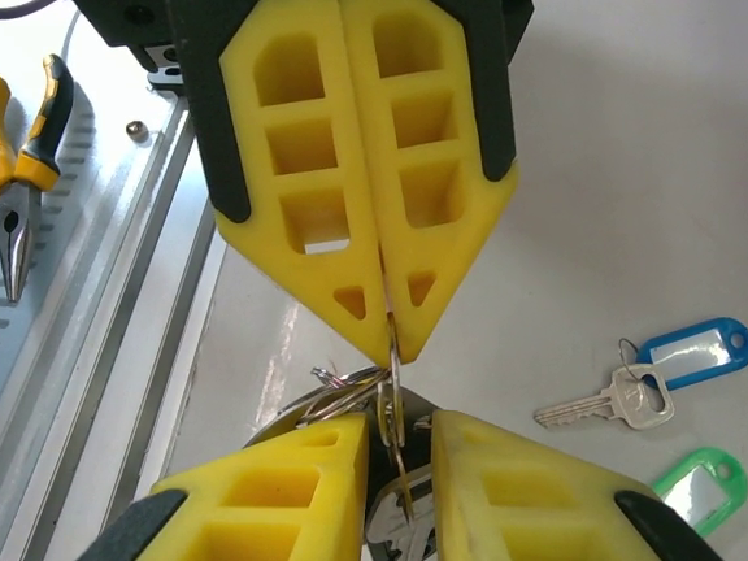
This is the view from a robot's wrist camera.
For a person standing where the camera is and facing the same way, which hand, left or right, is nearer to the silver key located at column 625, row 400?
right
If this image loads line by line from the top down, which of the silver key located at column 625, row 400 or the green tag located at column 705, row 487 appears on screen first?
the silver key
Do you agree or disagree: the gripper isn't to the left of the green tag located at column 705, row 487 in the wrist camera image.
disagree
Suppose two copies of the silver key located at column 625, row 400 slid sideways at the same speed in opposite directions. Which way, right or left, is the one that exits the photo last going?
left
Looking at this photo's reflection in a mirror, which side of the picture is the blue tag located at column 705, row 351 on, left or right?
left
